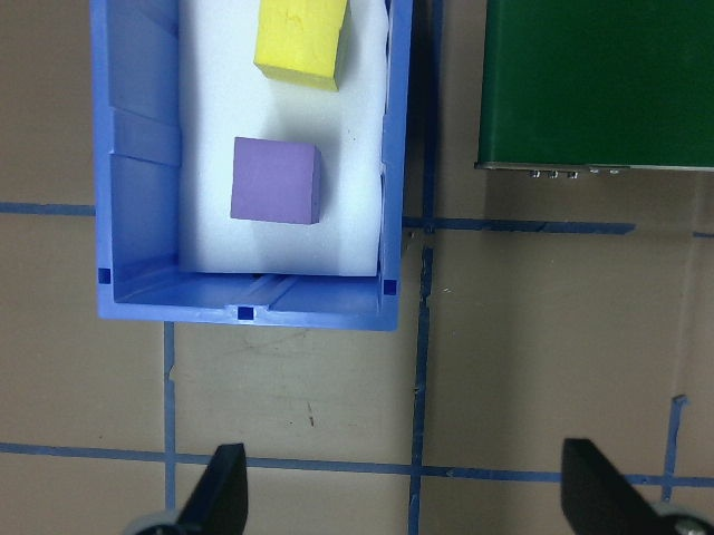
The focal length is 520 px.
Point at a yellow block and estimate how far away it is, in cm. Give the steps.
Pixel: (298, 41)
Edge pixels: (257, 35), (338, 45)
Apparent size = sqrt((338 - 257)^2 + (45 - 35)^2) = 82 px
Physical size ≈ 5.9 cm
Depth = focal length * physical size / apparent size = 520 * 5.9 / 82 = 37.4 cm
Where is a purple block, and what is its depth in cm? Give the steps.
Pixel: (276, 182)
Edge pixels: (274, 222), (279, 141)
Apparent size = sqrt((279 - 274)^2 + (222 - 141)^2) = 81 px
Physical size ≈ 5.9 cm
Depth = focal length * physical size / apparent size = 520 * 5.9 / 81 = 37.9 cm
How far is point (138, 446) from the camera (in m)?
0.506
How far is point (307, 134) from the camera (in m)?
0.432
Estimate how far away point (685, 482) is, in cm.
48.2
